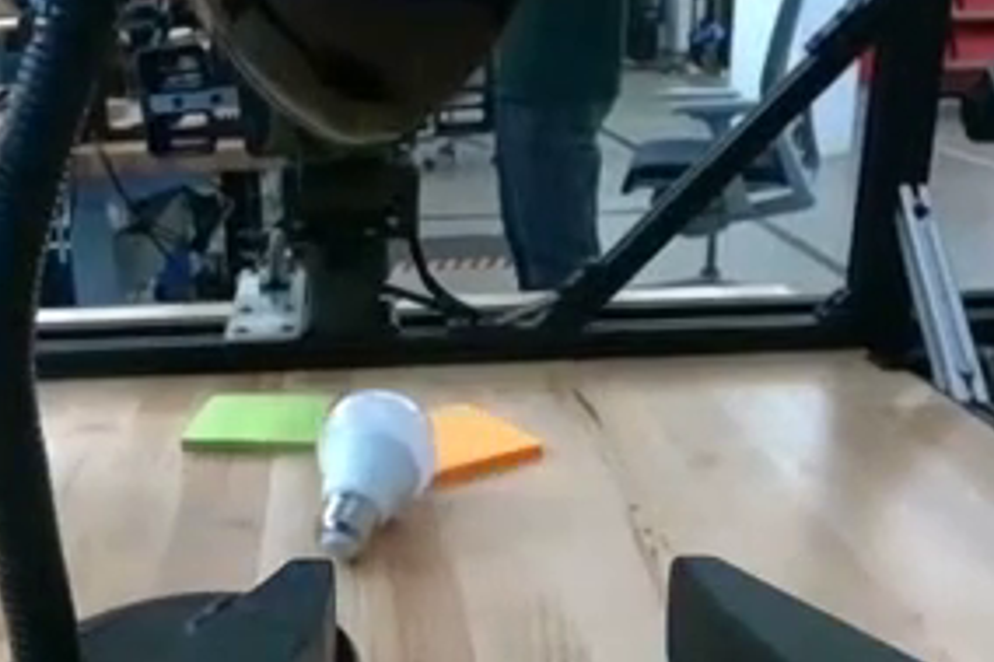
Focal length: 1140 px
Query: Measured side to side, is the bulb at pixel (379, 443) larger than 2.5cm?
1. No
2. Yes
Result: 2
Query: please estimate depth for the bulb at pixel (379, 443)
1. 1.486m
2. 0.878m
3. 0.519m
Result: 3
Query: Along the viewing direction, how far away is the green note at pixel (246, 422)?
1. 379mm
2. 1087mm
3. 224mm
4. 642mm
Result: 4
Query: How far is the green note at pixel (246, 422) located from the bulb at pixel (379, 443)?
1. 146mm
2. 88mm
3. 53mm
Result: 1
